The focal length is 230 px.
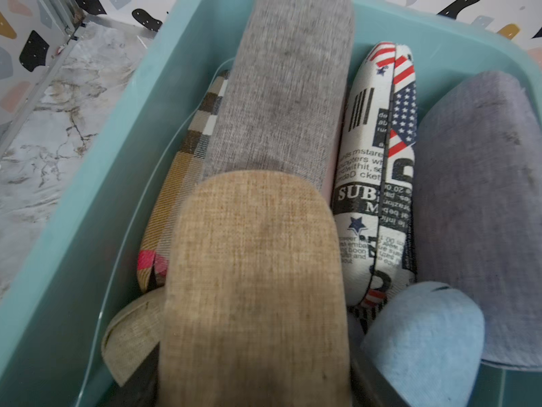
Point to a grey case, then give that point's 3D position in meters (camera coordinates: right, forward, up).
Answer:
[283,87], at (0.006, 0.122, 0.056)

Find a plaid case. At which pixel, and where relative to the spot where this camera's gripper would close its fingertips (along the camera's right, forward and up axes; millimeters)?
[178, 176], offset (-47, 35, 68)

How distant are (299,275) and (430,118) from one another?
0.163m

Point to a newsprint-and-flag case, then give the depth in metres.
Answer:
[374, 176], 0.122 metres

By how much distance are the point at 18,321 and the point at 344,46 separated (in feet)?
0.618

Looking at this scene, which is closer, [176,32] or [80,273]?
[80,273]

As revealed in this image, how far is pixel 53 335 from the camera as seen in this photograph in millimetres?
82

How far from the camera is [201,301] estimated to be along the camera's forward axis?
0.066 m

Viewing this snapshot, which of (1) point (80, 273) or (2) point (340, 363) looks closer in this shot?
(2) point (340, 363)

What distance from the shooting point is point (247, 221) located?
77mm

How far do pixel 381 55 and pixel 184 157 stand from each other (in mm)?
133

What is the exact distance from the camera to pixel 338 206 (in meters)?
0.124

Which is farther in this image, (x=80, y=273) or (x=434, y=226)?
(x=434, y=226)

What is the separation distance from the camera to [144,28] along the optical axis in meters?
0.362

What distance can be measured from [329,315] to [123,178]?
0.335ft

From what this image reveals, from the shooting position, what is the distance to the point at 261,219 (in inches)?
3.07

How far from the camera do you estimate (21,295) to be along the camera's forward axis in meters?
0.072

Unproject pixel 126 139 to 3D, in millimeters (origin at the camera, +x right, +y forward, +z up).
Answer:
(-66, 99, 27)

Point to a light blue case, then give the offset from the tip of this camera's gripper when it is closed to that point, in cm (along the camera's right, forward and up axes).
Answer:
(423, 335), offset (6.4, -0.5, 0.8)

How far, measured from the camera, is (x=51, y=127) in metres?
0.270

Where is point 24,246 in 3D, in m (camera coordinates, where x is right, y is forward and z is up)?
(-0.262, 0.219, -0.042)

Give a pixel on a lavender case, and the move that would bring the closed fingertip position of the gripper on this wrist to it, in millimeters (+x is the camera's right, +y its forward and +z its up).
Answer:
[487,210], offset (110, 24, 50)

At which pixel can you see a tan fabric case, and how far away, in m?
(255, 265), 0.071 m
